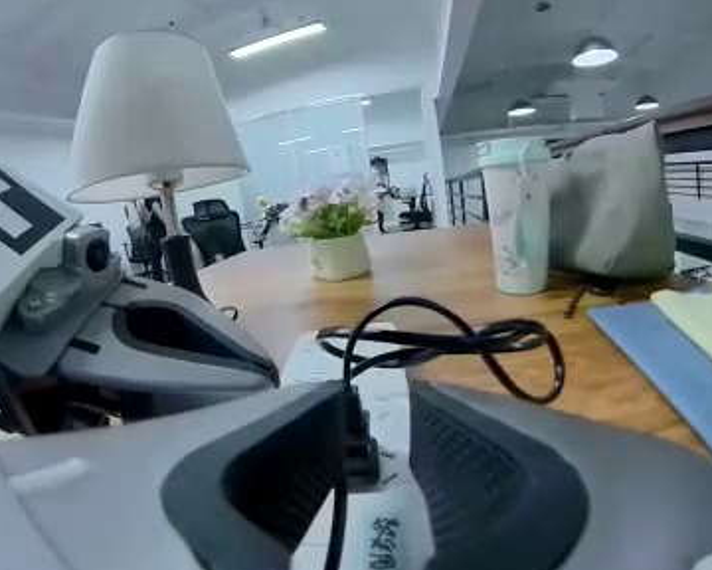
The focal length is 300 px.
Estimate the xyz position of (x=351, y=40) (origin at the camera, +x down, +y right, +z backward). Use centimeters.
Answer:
(-339.5, -11.4, -333.9)

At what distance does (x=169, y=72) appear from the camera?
0.734ft

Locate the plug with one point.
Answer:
(353,450)

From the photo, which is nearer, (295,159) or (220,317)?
(220,317)

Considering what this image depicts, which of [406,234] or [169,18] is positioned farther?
[169,18]

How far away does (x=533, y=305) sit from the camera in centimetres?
31.2

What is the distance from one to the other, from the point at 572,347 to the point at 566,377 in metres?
0.044

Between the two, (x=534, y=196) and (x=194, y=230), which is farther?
(x=194, y=230)

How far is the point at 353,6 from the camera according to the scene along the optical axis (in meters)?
2.991

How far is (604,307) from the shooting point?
0.252m

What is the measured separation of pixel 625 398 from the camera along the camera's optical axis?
0.153 metres

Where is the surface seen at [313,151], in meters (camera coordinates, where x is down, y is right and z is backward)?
(-1.960, -0.653, -4.112)

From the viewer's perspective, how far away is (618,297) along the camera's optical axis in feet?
0.886

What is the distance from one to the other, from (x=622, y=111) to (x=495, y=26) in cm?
354.6

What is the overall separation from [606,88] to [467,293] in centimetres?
699.3

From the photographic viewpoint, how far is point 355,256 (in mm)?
538

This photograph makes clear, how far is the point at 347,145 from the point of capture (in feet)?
13.258

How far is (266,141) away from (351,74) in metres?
1.638
